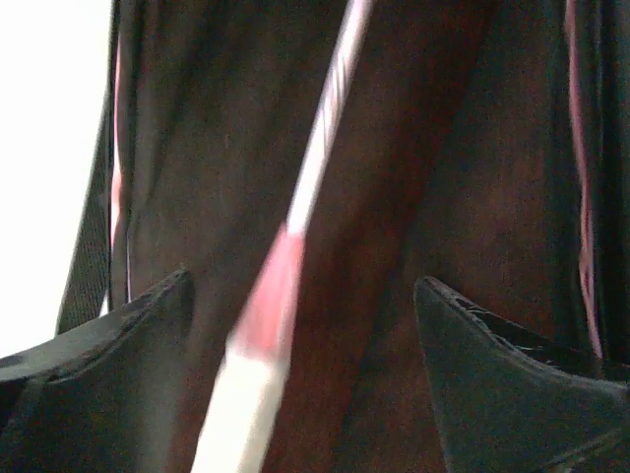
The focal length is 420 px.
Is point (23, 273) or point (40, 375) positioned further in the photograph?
point (23, 273)

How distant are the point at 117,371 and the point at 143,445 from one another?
0.092 ft

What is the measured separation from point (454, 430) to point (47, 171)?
18.1 centimetres

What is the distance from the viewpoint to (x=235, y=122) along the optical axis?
181 millimetres

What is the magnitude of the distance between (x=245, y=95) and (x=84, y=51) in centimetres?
6.6

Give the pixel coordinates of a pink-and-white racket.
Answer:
(264, 300)

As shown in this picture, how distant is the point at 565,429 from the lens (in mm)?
66

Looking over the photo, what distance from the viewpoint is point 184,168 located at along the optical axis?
0.185 m

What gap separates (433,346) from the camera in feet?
0.433

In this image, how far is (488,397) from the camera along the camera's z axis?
93 millimetres

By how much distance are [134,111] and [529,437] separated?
0.561 feet

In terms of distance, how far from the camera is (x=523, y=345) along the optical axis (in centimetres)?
8.9

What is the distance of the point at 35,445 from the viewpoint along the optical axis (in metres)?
0.065

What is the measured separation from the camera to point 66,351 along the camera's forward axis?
3.32 inches

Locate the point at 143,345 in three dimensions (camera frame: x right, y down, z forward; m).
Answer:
(-0.044, 0.028, 0.106)

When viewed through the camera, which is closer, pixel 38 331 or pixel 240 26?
pixel 240 26

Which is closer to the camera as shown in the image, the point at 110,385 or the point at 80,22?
the point at 110,385

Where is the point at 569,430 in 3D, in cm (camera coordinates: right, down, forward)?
(3.9, 3.0, 6.5)
